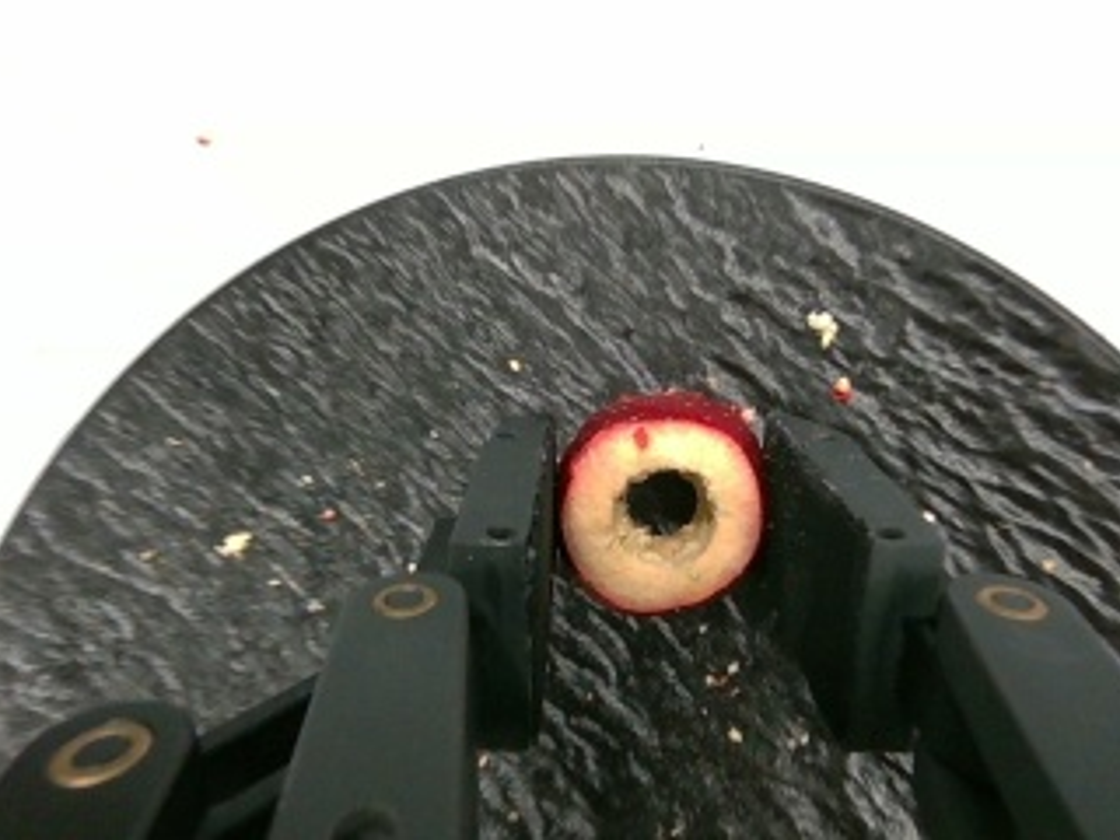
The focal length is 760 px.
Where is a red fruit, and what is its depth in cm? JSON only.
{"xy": [642, 544], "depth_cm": 8.7}
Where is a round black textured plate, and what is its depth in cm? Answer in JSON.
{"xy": [547, 288], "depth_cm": 12.8}
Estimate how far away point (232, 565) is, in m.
0.128
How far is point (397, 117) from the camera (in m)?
0.158
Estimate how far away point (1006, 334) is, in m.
0.114
